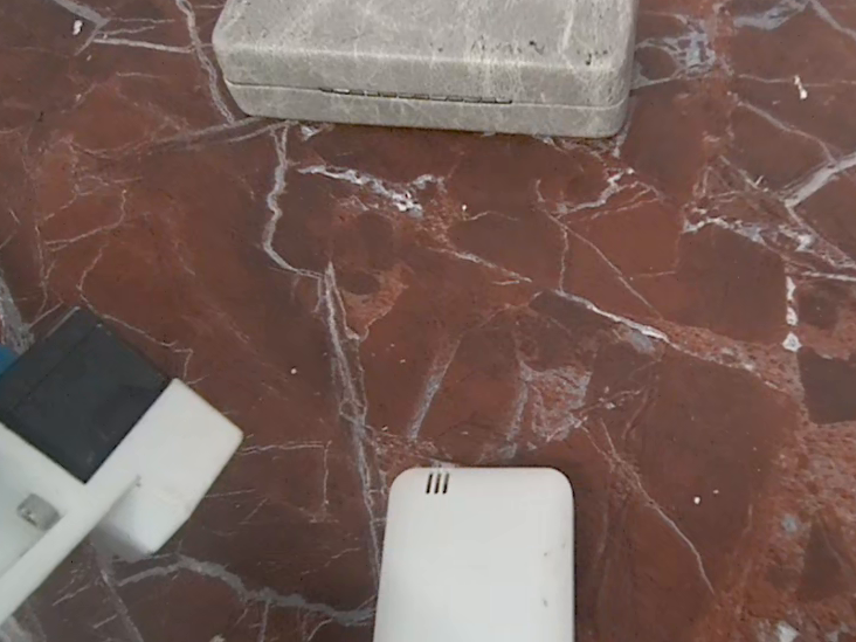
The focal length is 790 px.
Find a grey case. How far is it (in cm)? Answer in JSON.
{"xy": [483, 38], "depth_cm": 29.1}
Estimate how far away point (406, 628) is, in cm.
21.1
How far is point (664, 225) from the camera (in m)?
0.289
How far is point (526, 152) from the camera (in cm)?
31.0
